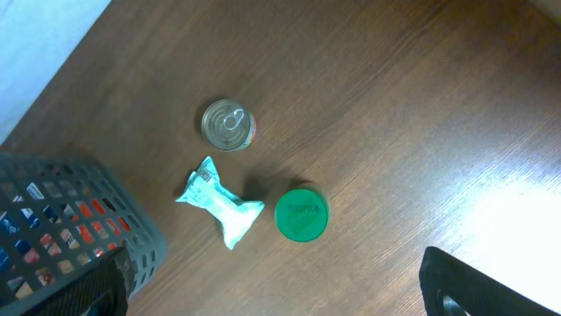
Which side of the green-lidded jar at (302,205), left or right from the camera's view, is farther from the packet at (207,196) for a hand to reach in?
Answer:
Right.
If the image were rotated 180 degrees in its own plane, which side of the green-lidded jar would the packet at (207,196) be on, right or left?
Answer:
Right.
